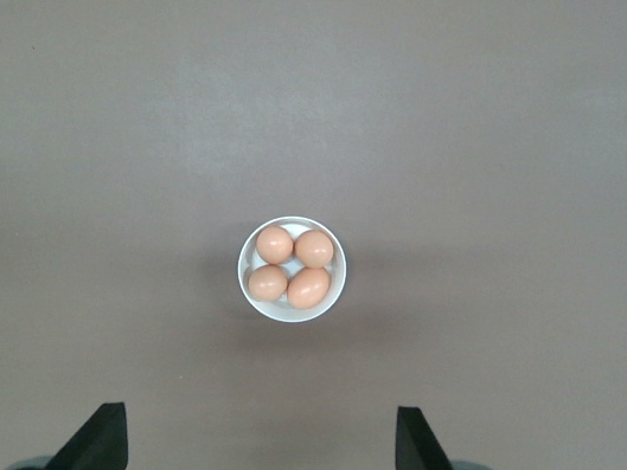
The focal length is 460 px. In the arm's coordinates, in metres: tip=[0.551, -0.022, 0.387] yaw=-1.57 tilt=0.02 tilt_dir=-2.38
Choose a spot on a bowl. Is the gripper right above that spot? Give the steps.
Bowl: pixel (277, 309)
Where the gripper would land: (279, 263)
Offset right in the picture ≈ -0.003 m
Offset up in the picture ≈ -0.055 m
Picture right, in the arm's axes = (cos(yaw), sin(yaw)) = (cos(-1.57), sin(-1.57)) = (0.001, -1.000)
Picture up, in the arm's axes = (-sin(yaw), cos(yaw)) = (1.000, 0.001)
Move = offset right × picture right + offset up × picture up = -0.003 × (0.001, -1.000) + (-0.055) × (1.000, 0.001) = (-0.055, 0.003) m
New position = tip + move = (0.551, -0.022) + (-0.055, 0.003) = (0.496, -0.019) m
Distance to move = √((-0.055)² + 0.003²) = 0.055 m
Lined up (within 0.02 m)? 0.055 ≥ 0.02, so no
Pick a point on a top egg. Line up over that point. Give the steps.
Top egg: pixel (273, 242)
Where the gripper would land: (279, 263)
Offset right in the picture ≈ -0.006 m
Offset up in the picture ≈ 0.025 m
Picture right, in the arm's axes = (cos(yaw), sin(yaw)) = (cos(-1.57), sin(-1.57)) = (0.001, -1.000)
Picture up, in the arm's axes = (-sin(yaw), cos(yaw)) = (1.000, 0.001)
Move = offset right × picture right + offset up × picture up = -0.006 × (0.001, -1.000) + 0.025 × (1.000, 0.001) = (0.025, 0.006) m
New position = tip + move = (0.551, -0.022) + (0.025, 0.006) = (0.576, -0.016) m
Distance to move = √(0.025² + 0.006²) = 0.026 m
Lined up before the move (within 0.02 m)? 0.026 ≥ 0.02, so no
